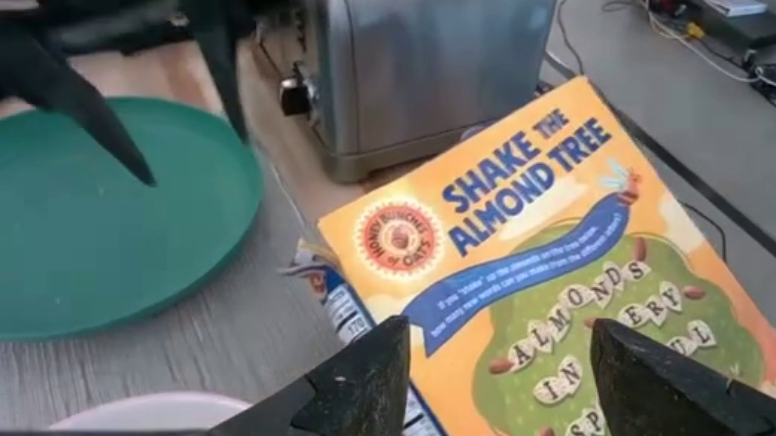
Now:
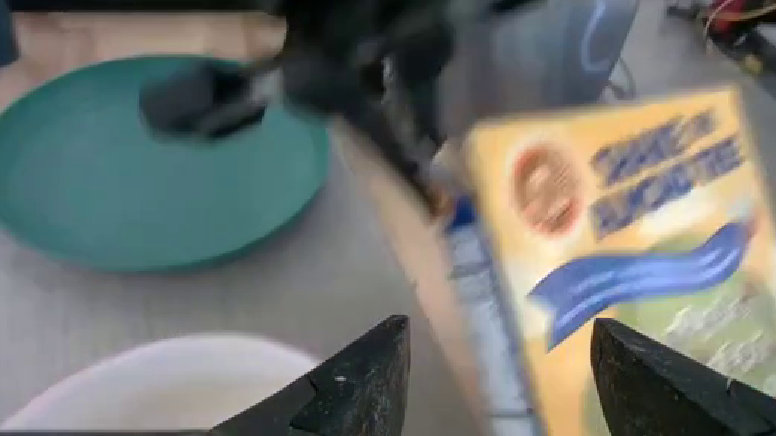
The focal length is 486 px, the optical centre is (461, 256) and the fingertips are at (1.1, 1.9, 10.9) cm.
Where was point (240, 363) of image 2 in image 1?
[186, 415]
